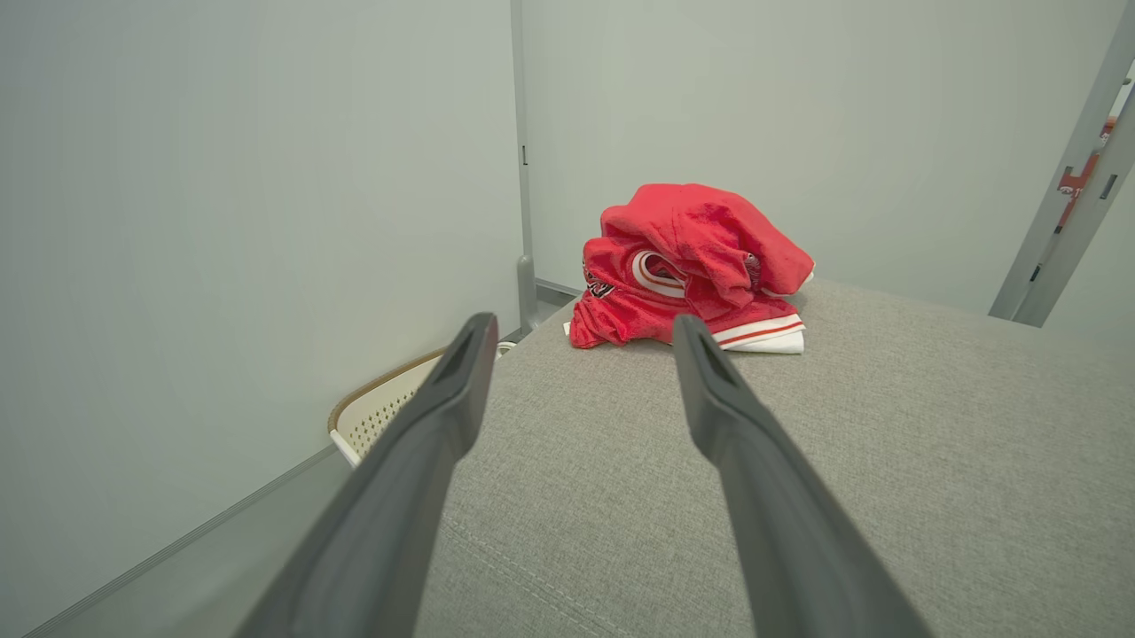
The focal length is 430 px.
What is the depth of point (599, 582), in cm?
23.8
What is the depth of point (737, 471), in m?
0.072
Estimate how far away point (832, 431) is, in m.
0.301
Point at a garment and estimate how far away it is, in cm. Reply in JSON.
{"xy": [688, 266], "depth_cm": 35.0}
